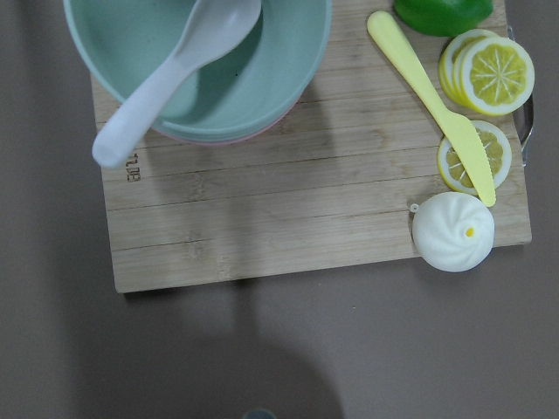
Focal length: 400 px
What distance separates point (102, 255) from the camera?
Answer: I'd say 31.8cm.
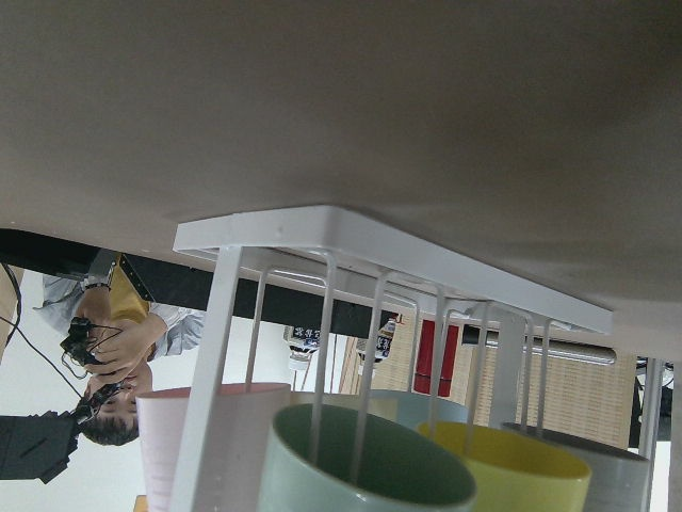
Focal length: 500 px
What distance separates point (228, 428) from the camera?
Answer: I'd say 21.6cm.
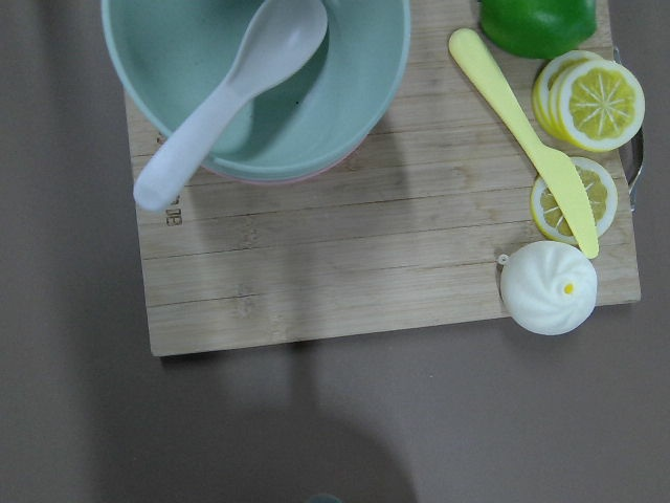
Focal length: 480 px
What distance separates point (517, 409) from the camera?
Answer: I'd say 33.3cm.
